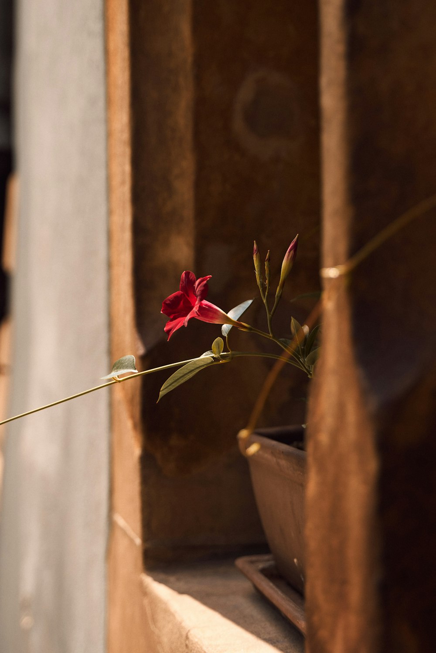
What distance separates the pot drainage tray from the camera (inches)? 39 in
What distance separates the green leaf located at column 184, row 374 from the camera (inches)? 35 in
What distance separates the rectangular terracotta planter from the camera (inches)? 37 in
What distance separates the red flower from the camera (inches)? 35 in
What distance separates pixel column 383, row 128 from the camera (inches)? 26 in
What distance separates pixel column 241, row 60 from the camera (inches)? 46 in
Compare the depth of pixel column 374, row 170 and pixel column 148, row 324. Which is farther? pixel column 148, row 324
